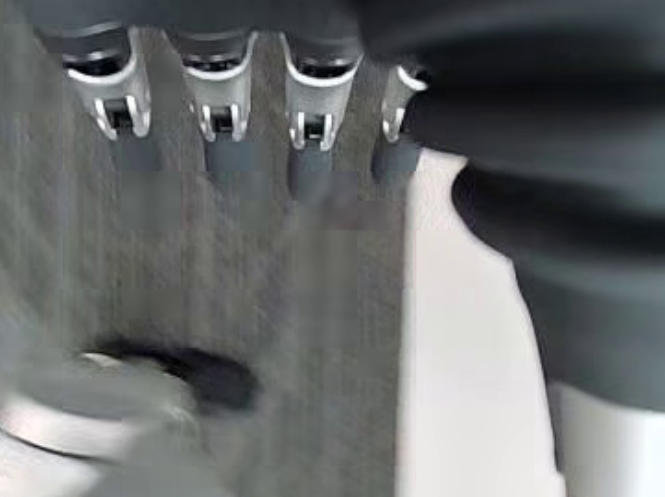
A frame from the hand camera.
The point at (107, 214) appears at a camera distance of 0.599 m.
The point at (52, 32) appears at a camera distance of 0.105 m.
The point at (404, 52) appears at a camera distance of 0.068 m.
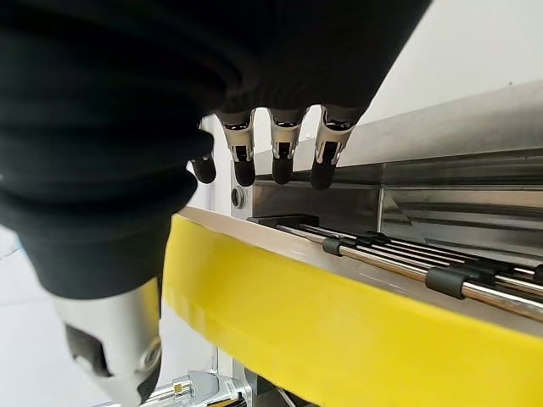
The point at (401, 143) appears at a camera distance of 0.159 m.
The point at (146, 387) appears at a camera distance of 0.082 m.
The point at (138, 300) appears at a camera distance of 0.067 m.
